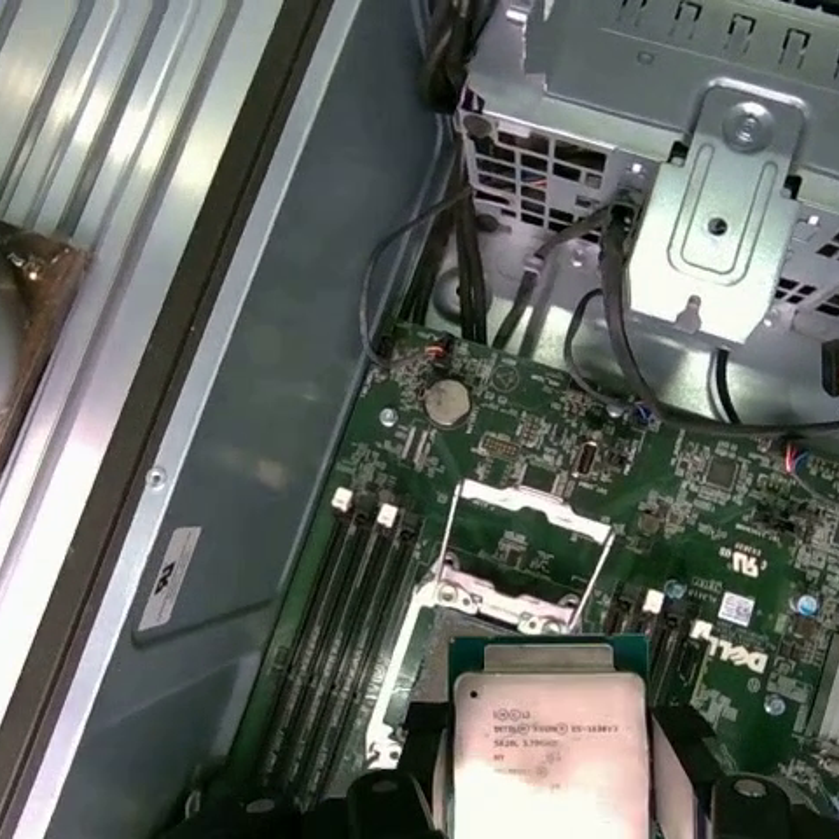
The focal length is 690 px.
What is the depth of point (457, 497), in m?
0.298
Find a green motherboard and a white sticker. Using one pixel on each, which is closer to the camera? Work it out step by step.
Green motherboard: at (741, 575), depth ≈ 29.4 cm
White sticker: at (182, 542), depth ≈ 19.8 cm
Comparison: 19.8 < 29.4
Closer: white sticker
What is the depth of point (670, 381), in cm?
32.0
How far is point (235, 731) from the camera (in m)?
0.298
